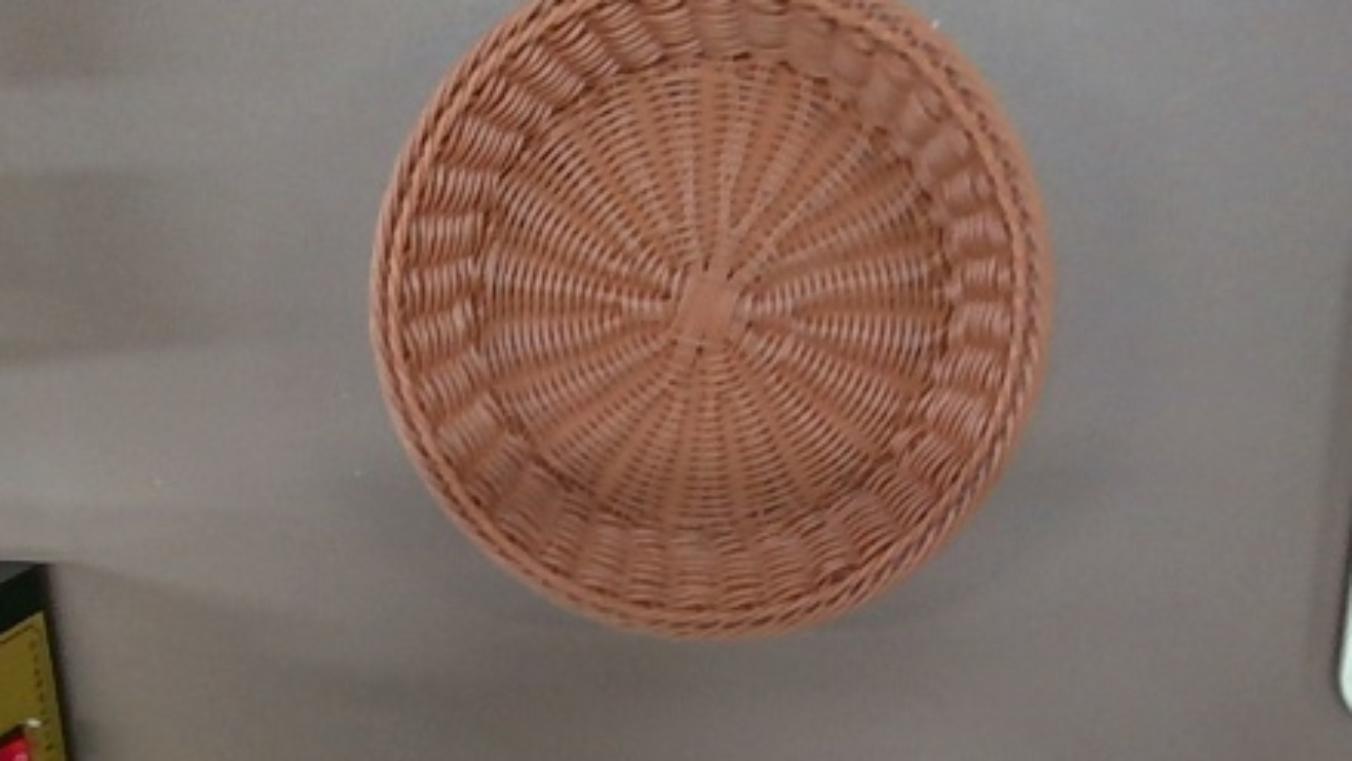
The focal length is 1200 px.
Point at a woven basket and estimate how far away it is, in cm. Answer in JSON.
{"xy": [709, 269], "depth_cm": 54.8}
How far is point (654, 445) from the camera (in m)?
0.576
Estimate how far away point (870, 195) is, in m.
0.535
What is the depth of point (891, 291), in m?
0.547
